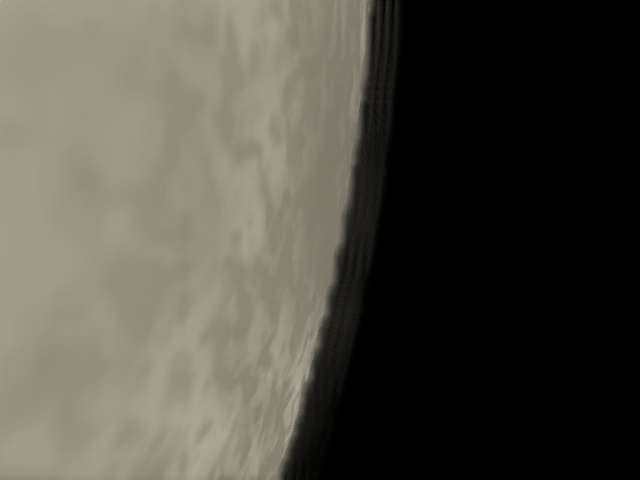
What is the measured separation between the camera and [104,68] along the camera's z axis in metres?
0.123

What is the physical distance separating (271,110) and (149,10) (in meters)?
0.106

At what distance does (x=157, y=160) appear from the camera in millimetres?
153

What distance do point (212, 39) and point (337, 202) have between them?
268 mm

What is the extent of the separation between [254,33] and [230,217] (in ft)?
0.307

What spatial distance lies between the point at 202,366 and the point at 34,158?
0.140m

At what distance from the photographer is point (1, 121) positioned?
0.321ft

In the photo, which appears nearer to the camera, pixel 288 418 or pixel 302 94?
pixel 302 94

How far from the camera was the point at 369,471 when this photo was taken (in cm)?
9.2

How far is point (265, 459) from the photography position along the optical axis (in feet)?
1.153

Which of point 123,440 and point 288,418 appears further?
point 288,418

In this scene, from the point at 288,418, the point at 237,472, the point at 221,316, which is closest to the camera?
the point at 221,316

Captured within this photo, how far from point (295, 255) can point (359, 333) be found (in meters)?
0.295

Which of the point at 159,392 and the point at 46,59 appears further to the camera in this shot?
the point at 159,392

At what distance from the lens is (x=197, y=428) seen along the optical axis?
0.729 feet

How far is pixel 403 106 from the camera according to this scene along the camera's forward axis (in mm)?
34

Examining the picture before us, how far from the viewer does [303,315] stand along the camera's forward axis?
383 mm

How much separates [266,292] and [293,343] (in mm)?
104

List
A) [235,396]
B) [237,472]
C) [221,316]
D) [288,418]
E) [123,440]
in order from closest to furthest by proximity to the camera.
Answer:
[123,440] → [221,316] → [235,396] → [237,472] → [288,418]

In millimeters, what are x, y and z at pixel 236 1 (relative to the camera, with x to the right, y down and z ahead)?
(-38, -108, 183)

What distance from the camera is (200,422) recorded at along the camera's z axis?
8.82 inches

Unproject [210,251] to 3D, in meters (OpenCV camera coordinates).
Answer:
(-0.055, 0.006, 0.201)

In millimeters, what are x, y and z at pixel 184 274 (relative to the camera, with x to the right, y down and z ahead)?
(-61, 16, 183)
